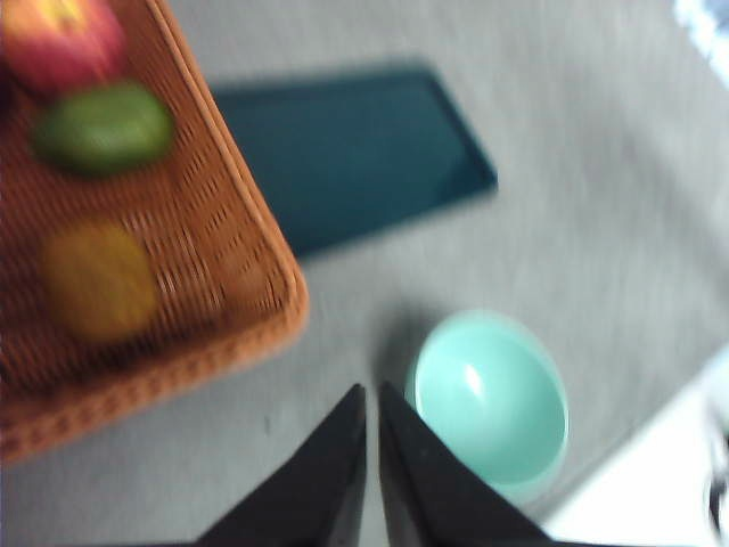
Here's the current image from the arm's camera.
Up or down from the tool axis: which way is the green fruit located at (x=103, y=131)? up
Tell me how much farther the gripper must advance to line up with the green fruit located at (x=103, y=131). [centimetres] 21.3
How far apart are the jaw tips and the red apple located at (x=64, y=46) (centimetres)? 30.3
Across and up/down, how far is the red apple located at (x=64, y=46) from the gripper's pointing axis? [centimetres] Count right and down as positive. -18.1, -9.0
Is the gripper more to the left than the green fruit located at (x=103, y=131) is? No
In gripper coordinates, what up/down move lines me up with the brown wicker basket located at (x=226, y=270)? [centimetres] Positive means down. 4.7
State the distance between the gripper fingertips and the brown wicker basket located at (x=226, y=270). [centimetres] 24.2
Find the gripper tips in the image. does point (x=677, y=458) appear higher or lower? Lower
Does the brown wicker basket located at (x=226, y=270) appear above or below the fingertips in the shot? Above
